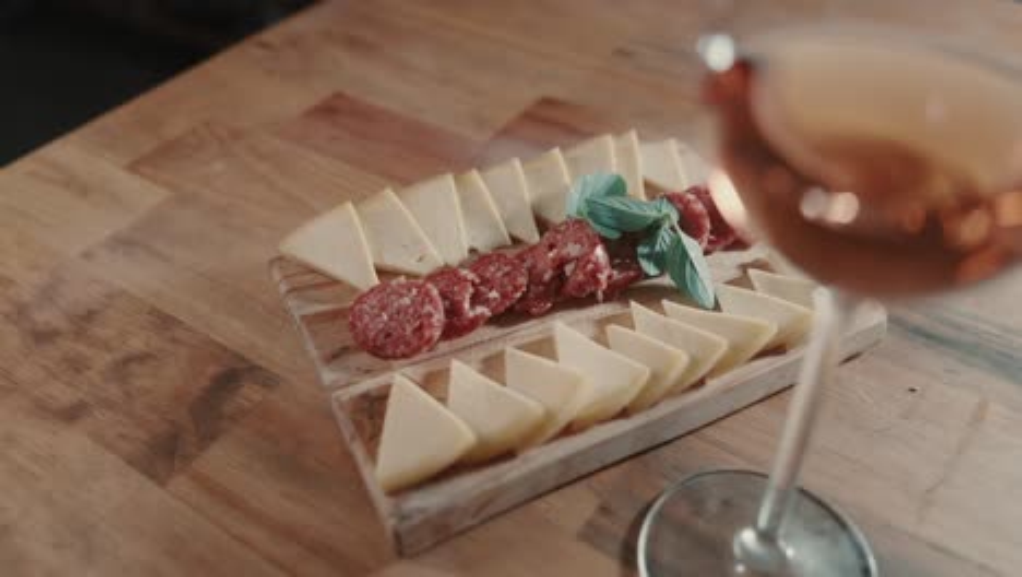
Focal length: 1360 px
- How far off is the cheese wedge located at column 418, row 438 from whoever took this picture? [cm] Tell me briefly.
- 58.8 cm.
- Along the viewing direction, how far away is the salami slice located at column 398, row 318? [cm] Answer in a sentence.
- It's 64.4 cm away.
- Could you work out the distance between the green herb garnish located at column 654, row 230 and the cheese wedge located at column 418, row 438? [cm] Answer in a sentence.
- The distance is about 16.9 cm.
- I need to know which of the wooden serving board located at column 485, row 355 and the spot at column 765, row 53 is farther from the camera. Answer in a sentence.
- The wooden serving board located at column 485, row 355 is further away.
